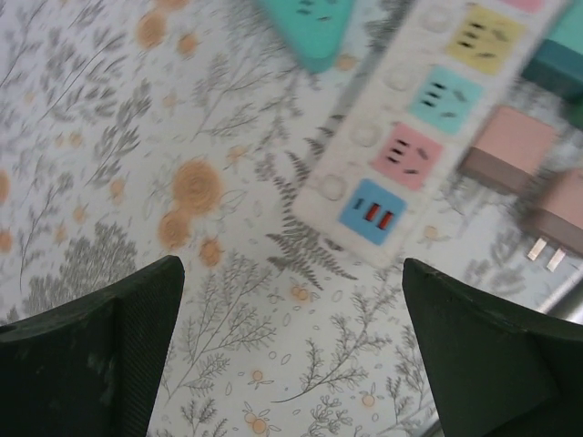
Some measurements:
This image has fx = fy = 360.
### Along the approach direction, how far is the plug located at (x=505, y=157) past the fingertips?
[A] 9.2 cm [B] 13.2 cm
A

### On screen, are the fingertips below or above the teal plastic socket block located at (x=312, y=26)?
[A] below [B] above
A

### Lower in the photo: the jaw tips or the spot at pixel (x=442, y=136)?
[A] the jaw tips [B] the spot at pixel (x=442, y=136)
A

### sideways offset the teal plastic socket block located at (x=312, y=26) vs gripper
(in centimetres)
1.3 cm right

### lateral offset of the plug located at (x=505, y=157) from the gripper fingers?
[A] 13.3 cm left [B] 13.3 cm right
B

